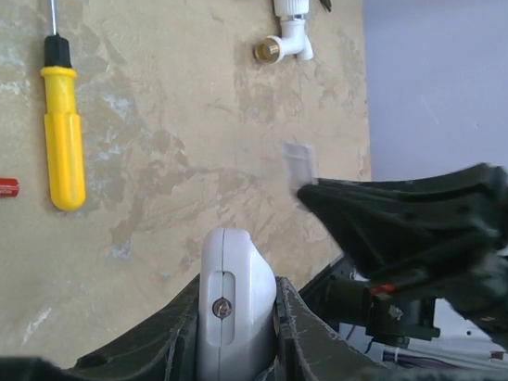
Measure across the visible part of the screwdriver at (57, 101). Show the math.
True size ≈ 1.6 cm
Edges: (45, 103), (75, 100)
Size in pixels = √((75 - 45)² + (103 - 100)²) = 30 px
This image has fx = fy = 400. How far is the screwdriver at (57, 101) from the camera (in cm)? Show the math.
Distance from the camera = focal length · true size / size in pixels = 400 · 1.6 / 30 = 21.3 cm
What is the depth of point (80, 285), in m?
0.257
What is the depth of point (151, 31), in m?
0.298
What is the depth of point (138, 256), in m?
0.296
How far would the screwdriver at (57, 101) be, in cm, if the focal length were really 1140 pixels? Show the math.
Distance from the camera = focal length · true size / size in pixels = 1140 · 1.6 / 30 = 60.8 cm
